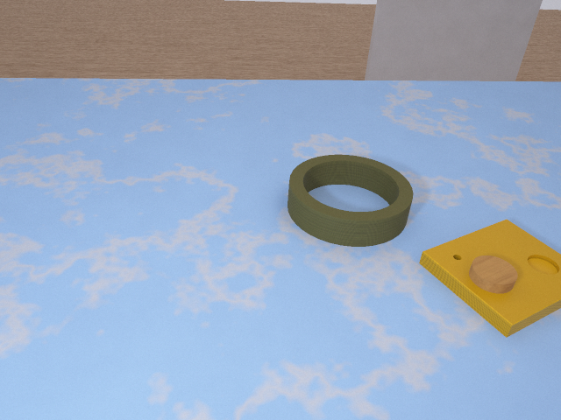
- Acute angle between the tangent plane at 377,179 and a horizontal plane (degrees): 90°
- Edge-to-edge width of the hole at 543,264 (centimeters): 2 centimetres
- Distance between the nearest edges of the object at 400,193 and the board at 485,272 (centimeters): 3 centimetres
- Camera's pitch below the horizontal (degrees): 35°
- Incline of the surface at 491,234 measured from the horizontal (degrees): 0°
